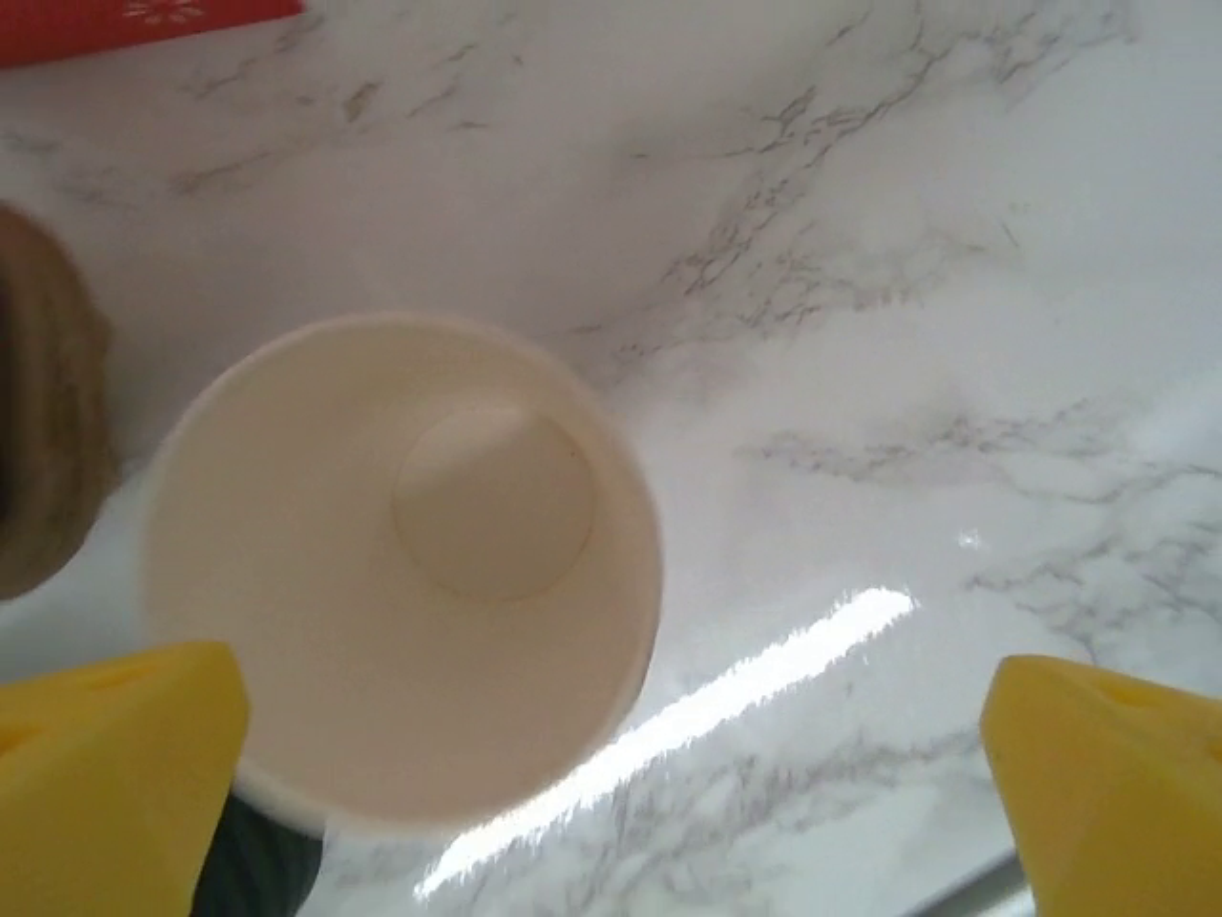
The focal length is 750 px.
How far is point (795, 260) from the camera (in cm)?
22.7
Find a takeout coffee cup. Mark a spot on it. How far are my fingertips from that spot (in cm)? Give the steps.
Where the fingertips would meet: at (615, 688), depth ≈ 9.5 cm
Takeout coffee cup: at (401, 574), depth ≈ 22.1 cm
Ahead = object depth − fingertip depth = 22.1 − 9.5 = 12.6 cm
Right of the fingertips ≈ -6.2 cm
Down from the fingertips ≈ 0.5 cm
Total distance = √(ahead² + right² + down²) = √(12.6² + (-6.2)² + 0.5²) = 14.1 cm
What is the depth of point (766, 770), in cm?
23.7
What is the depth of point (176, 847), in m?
0.08
